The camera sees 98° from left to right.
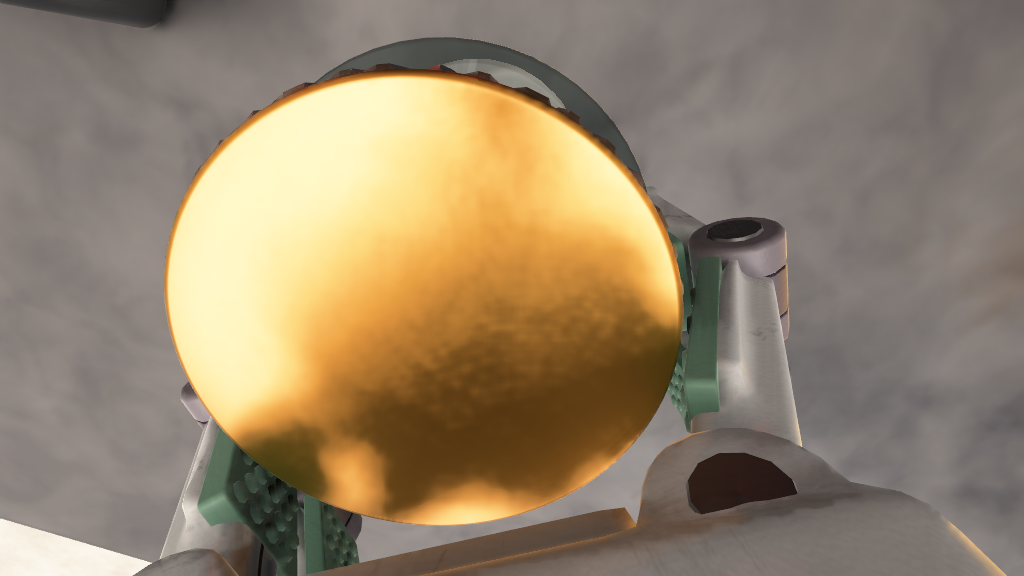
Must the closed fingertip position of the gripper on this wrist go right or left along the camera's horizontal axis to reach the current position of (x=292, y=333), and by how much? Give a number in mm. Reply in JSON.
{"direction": "left", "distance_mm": 25}

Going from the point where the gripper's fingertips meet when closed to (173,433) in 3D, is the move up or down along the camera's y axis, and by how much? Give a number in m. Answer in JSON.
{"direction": "down", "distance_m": 0.055}

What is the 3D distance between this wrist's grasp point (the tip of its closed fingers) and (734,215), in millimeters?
101

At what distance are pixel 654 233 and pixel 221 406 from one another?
0.063m

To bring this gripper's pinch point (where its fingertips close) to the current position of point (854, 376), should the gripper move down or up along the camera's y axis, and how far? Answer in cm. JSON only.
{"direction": "down", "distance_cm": 2.8}

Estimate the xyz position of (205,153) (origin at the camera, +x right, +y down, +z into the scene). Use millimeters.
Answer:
(-106, -46, 153)

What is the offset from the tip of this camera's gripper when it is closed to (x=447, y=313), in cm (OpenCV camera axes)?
(-0.5, -0.8, -7.2)

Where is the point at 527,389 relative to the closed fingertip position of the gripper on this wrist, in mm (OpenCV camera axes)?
(5, 3, -67)

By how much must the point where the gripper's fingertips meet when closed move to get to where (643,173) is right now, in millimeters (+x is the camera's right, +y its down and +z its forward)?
(50, -52, 30)

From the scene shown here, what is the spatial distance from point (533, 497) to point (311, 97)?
63 millimetres

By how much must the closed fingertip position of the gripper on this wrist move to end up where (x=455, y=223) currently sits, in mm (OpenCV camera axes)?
(-4, -19, -77)

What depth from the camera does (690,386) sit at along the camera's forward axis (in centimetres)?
5.1

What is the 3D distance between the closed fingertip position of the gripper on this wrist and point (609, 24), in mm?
101

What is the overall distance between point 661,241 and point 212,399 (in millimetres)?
64

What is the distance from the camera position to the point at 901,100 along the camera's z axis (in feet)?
0.494

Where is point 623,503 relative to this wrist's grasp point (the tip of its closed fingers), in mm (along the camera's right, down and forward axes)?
(60, 98, 97)

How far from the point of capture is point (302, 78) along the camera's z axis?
5.68 inches

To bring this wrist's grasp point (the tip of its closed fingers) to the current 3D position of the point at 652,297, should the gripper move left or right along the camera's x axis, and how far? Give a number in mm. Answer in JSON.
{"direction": "right", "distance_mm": 21}

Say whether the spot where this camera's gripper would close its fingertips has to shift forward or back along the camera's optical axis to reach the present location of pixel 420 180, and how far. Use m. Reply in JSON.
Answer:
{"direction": "back", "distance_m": 0.079}

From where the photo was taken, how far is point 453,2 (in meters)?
0.137
